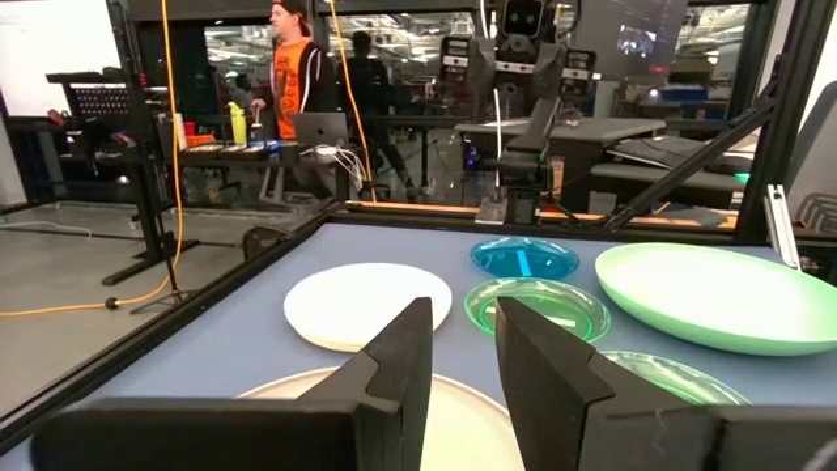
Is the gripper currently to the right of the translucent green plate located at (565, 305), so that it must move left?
no

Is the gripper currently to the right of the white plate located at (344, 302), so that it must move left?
yes

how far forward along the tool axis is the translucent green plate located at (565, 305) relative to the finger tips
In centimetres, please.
~34.0 cm

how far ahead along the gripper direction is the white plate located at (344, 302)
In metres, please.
~0.343 m

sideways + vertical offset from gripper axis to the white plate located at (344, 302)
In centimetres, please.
10.2 cm to the left, 18.2 cm down

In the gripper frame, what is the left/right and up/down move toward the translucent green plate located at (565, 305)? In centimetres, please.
15.5 cm to the right, 18.4 cm down

